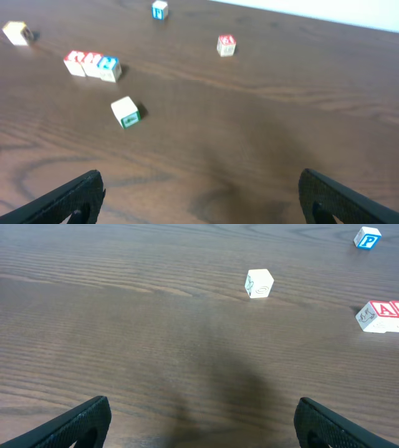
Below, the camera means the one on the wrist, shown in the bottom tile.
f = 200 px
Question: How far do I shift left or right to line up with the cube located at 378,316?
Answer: Right by 0.225 m.

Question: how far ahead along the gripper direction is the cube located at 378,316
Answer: 0.168 m.

